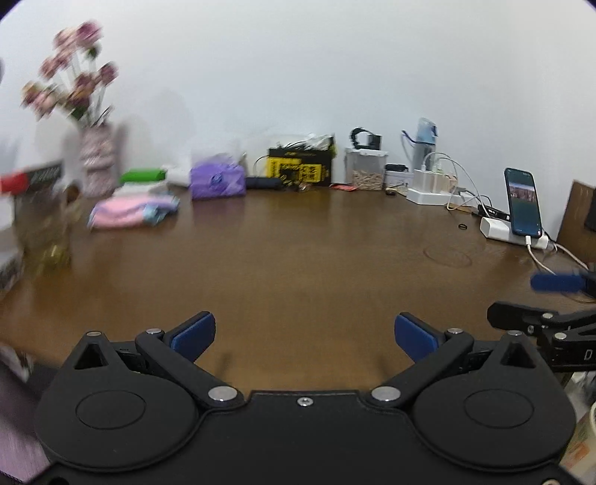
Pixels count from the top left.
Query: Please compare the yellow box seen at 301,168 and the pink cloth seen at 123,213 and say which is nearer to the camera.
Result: the pink cloth
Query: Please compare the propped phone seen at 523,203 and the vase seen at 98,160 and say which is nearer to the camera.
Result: the propped phone
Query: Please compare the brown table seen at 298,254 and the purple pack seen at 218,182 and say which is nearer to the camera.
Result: the brown table
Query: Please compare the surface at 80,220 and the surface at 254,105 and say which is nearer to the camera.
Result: the surface at 80,220
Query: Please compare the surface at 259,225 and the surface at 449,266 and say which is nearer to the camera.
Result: the surface at 449,266
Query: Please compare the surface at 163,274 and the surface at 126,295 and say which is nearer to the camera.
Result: the surface at 126,295
